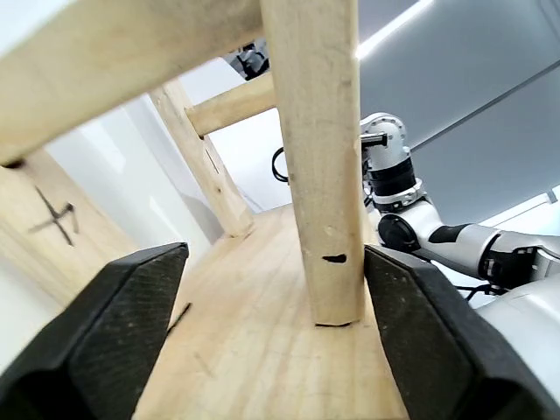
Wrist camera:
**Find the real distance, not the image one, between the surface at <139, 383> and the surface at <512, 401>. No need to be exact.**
10 cm

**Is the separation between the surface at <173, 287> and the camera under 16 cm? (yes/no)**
yes

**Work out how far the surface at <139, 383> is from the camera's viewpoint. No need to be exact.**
8 cm

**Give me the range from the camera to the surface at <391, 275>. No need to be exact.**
8 cm

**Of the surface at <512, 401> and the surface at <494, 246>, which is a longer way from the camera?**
the surface at <494, 246>

